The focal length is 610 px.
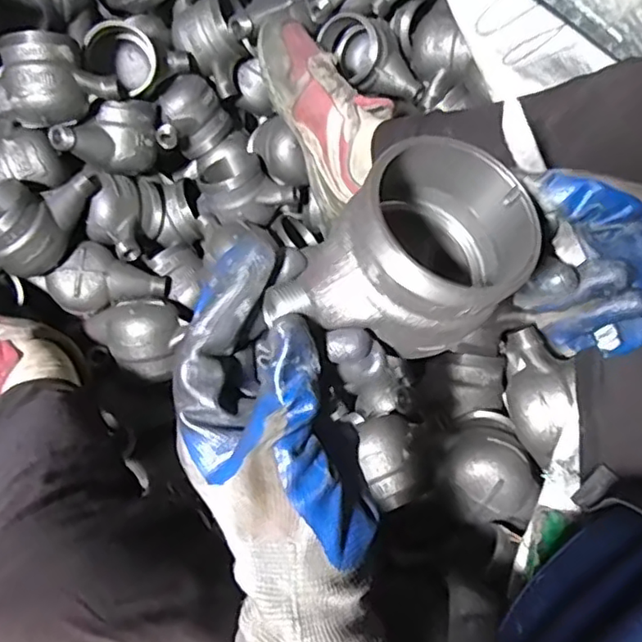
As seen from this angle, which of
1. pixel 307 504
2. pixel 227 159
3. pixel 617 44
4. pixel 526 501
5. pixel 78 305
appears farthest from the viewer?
pixel 227 159

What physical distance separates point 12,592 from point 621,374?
14.24 inches

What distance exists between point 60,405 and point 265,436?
0.302 metres

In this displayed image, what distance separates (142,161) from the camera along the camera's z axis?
0.701 meters

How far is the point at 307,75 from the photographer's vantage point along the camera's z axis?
0.649 m

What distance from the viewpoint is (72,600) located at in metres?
0.279

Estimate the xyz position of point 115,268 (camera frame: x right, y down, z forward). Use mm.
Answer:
(-228, -59, 676)

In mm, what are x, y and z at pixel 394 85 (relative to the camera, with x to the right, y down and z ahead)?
(86, -276, 714)

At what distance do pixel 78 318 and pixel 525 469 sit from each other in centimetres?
50.6

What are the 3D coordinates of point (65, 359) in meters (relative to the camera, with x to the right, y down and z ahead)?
(-0.251, 0.038, 0.598)

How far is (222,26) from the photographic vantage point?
2.318ft

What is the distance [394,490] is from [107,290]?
0.375m

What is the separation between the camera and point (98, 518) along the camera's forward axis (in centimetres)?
32.1

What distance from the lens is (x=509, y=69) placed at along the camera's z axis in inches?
21.38

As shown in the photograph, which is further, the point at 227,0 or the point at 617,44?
the point at 227,0

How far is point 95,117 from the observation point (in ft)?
2.180

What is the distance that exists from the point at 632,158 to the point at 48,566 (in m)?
0.400

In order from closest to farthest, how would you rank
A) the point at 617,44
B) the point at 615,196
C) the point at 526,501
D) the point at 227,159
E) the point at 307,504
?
the point at 307,504 → the point at 615,196 → the point at 617,44 → the point at 526,501 → the point at 227,159

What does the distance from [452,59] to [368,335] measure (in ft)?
1.719

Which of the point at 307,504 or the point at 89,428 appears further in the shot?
the point at 89,428

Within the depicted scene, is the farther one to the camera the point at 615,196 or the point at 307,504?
the point at 615,196

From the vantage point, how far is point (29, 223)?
611 millimetres

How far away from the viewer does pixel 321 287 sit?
25.8cm
